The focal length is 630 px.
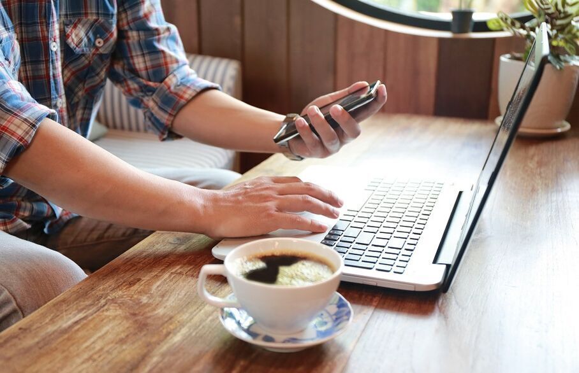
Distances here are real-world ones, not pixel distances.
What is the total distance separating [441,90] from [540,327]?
1.21m

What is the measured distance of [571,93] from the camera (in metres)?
1.48

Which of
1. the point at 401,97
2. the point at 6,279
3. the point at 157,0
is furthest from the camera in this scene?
the point at 401,97

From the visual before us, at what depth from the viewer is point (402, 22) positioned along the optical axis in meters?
1.90

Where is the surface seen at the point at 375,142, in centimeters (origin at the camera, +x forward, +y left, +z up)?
(145, -20, 10)

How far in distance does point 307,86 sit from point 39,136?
1254mm

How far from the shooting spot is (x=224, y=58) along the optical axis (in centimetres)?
212

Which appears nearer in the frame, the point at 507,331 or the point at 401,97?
the point at 507,331

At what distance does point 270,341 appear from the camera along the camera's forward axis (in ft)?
1.98

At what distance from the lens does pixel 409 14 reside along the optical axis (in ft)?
6.20

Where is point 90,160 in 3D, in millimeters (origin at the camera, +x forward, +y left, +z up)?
(857, 269, 35)

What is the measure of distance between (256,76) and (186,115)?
32.4 inches

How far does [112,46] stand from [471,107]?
0.99 metres

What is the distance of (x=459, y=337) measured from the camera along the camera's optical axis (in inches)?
25.6

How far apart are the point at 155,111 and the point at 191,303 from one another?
2.26 feet

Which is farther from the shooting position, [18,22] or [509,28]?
[509,28]

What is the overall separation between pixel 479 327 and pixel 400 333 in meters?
0.09

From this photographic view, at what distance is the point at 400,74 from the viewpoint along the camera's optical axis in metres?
1.82

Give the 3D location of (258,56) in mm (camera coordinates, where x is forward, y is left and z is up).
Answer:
(2064, 101, 426)

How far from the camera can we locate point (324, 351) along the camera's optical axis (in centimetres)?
62

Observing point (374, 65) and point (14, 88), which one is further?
point (374, 65)

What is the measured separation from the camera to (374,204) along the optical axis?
99 centimetres

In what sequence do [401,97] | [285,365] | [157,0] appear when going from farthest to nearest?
1. [401,97]
2. [157,0]
3. [285,365]
